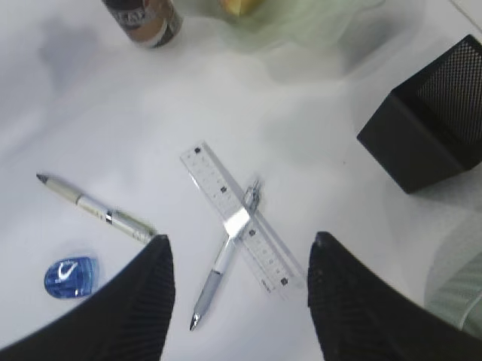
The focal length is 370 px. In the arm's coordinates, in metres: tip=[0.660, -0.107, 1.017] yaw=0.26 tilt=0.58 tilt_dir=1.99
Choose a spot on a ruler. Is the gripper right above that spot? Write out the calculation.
Ruler: at (241, 222)
Spot straight below the gripper: (259, 228)
Offset right in the picture: about -0.017 m
Offset up in the picture: about 0.006 m
Picture right, in the arm's axes = (cos(yaw), sin(yaw)) = (cos(0.26), sin(0.26)) = (0.966, 0.257)
Picture up, in the arm's axes = (-sin(yaw), cos(yaw)) = (-0.257, 0.966)
Move = offset right * picture right + offset up * picture up = -0.017 * (0.966, 0.257) + 0.006 * (-0.257, 0.966) = (-0.018, 0.001) m
New position = tip + move = (0.660, -0.107) + (-0.018, 0.001) = (0.642, -0.106) m
Distance to move = sqrt((-0.018)^2 + 0.001^2) = 0.018 m
Lined up (within 0.02 m)? 0.018 < 0.02, so yes
